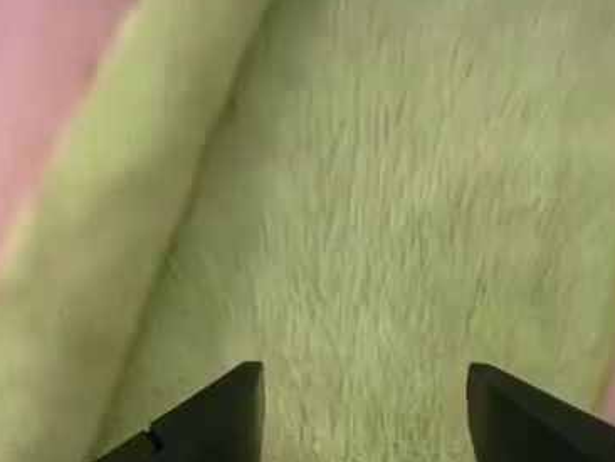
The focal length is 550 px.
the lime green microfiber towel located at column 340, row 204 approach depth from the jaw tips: 7.0 cm
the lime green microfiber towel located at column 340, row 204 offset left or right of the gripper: 0.3 cm left
